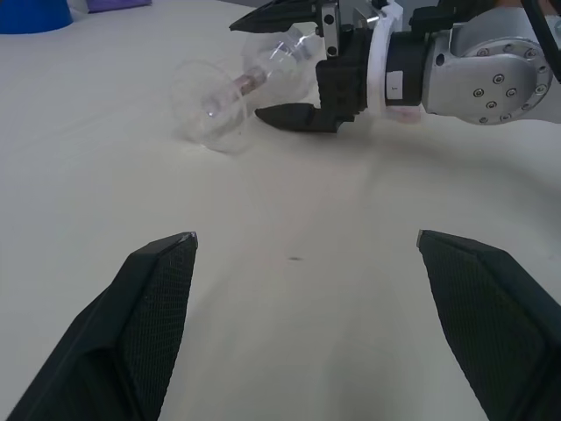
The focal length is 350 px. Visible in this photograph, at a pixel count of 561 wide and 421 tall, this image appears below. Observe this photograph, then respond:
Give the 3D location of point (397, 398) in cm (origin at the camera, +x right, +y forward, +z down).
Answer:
(4.5, 13.2, 7.2)

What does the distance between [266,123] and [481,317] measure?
0.25 metres

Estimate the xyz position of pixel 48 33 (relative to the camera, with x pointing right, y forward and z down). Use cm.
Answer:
(-31.6, 46.4, -24.3)

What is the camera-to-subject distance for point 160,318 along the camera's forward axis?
0.240ft

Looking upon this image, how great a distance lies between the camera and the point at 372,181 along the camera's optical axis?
0.24m

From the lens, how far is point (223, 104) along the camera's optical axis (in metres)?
0.27

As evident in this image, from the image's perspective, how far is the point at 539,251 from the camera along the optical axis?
0.20 metres

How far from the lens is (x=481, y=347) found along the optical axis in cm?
7.2

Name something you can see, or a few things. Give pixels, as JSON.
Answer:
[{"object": "wine glass", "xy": [231, 101]}]

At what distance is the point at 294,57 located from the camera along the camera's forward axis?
0.29m

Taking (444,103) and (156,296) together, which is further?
(444,103)

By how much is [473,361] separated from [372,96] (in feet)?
0.63

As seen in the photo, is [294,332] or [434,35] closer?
[294,332]

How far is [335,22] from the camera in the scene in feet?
0.71

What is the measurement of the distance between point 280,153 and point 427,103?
0.11 m

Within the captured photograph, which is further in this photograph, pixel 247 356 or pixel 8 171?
pixel 8 171

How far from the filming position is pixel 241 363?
0.466ft

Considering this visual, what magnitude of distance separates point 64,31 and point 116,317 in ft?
1.85
